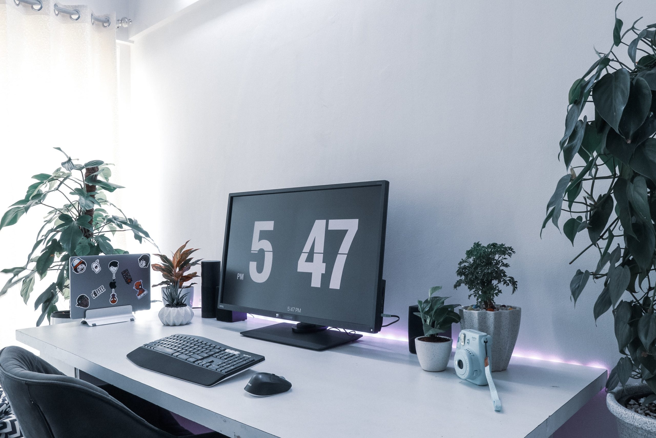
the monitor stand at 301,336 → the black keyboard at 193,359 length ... 0.42m
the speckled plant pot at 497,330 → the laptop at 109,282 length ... 1.43m
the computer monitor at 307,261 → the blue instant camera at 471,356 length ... 0.68m
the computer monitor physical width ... 0.54m
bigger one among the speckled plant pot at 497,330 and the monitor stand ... the monitor stand
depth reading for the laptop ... 2.31m
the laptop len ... 0.29m
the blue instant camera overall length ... 0.12m
